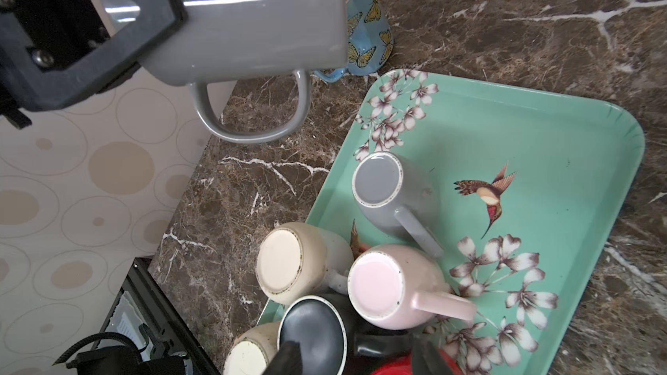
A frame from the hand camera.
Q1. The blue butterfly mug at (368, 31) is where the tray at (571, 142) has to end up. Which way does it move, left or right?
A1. left

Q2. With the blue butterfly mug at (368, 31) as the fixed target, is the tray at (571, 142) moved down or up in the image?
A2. up

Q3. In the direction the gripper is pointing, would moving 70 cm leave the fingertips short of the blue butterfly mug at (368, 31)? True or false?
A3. false

